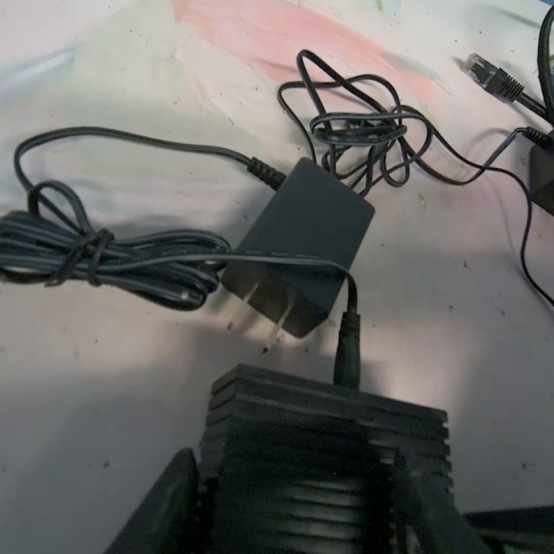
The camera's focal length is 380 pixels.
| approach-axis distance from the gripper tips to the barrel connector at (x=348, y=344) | 1.5 in |
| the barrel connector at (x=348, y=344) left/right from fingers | 0.8 in to the right |
